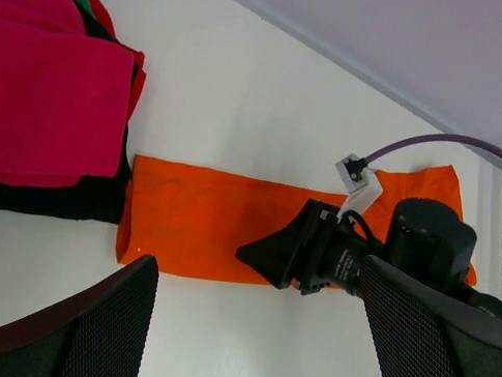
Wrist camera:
The gap between the jaw tips and the orange cloth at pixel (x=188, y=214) is about 36.7 centimeters.
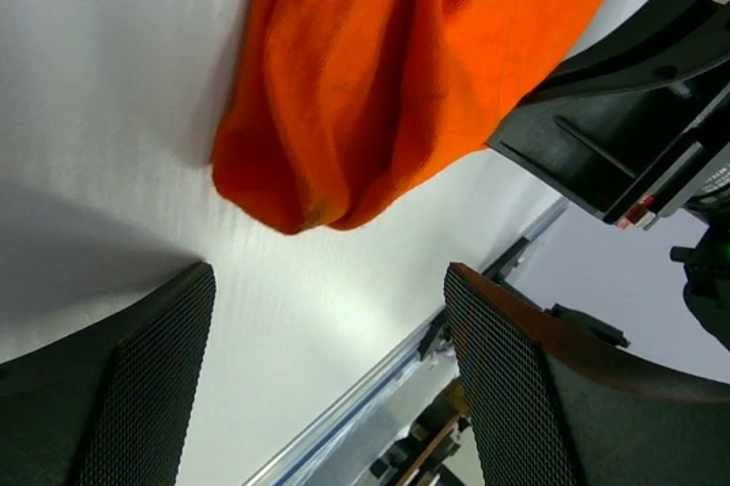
The gap between the jaw tips and the orange cloth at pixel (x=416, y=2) is about 7.4 centimeters.
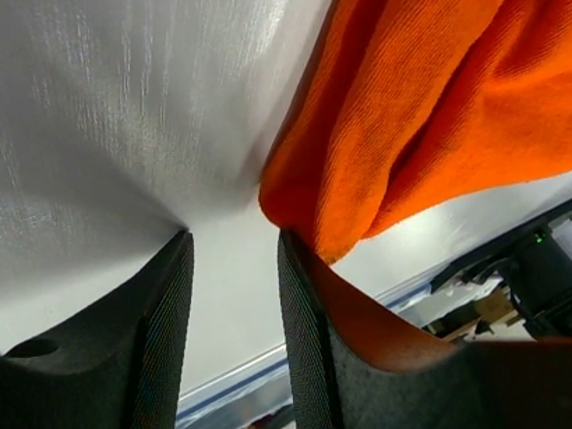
The gap between the jaw tips and the orange cloth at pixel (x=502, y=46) is about 8.1 centimeters.
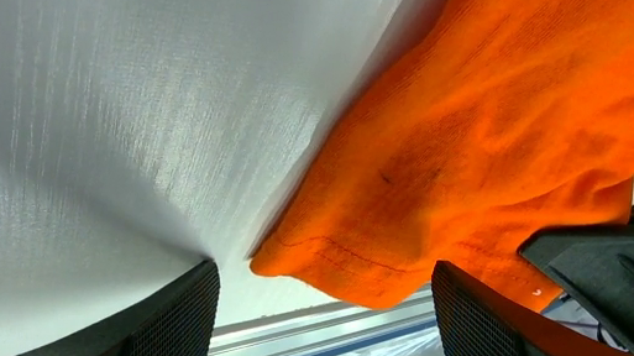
The gap between the jaw tips and the orange cloth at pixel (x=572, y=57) is about 8.8 centimeters.
